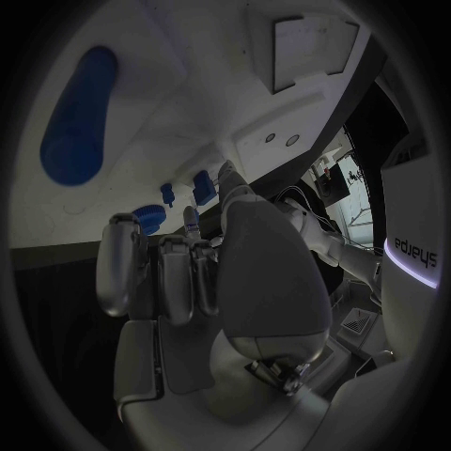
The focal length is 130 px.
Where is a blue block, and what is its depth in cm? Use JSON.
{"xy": [204, 190], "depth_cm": 13.0}
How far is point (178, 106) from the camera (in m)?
0.06
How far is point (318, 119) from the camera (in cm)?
12.4
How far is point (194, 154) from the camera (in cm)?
11.5
